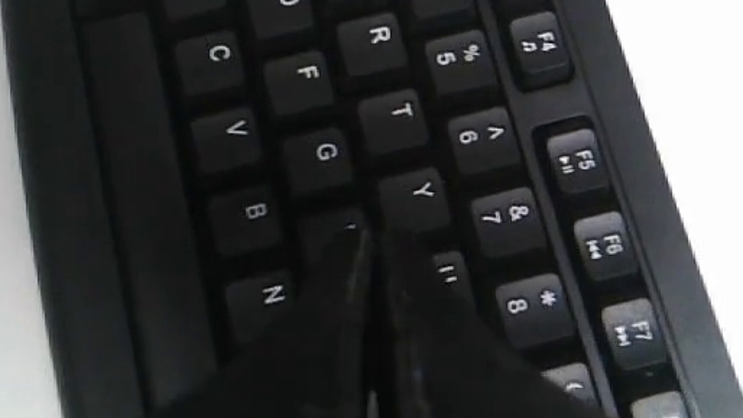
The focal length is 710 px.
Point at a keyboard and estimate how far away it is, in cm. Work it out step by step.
Location: (268, 18)
Opposite edges: (20, 147), (654, 147)
Size in pixels = 654 - 20 = 634 px
Physical size ≈ 14.6 cm
Distance from the camera = focal length × physical size / size in pixels = 710 × 14.6 / 634 = 16.4 cm
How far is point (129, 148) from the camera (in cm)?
16.2
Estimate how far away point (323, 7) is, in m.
0.169
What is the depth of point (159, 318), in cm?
15.5
